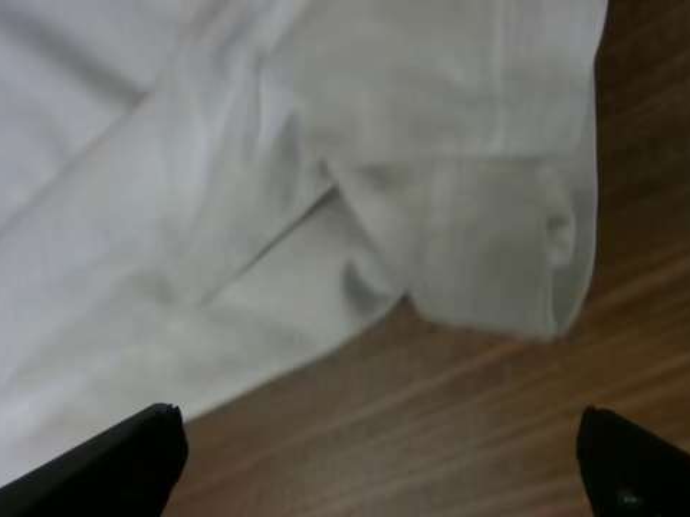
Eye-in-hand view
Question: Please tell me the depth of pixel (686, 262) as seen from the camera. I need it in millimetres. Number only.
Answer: 115

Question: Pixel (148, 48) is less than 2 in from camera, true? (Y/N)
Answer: N

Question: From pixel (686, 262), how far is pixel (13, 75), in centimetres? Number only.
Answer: 22.1

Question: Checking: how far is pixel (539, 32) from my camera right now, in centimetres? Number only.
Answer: 11.2

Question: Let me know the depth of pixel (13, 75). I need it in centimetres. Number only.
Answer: 16.9

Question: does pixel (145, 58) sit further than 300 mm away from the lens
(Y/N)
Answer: N

